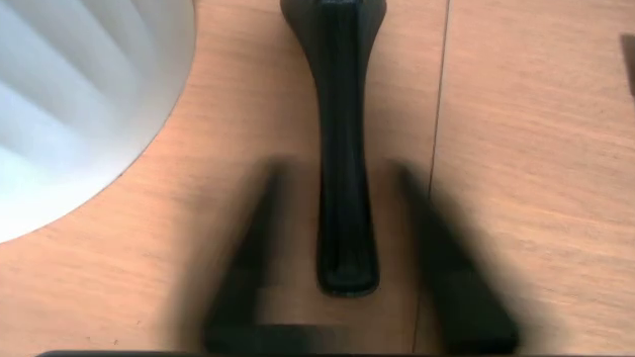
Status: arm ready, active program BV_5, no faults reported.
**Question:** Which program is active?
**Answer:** The active program is BV_5.

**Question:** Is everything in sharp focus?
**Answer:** No, the nearest parts are blurry.

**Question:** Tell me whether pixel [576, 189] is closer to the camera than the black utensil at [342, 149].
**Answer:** no

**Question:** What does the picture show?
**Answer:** A black utensil handle lies on a light wooden surface between blurry dark gripper fingers, with part of a round, ridged white object at the upper left.

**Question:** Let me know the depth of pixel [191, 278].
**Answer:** 0.142 m

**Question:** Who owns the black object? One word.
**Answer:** Unknown

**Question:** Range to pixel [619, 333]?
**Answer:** 0.145 m

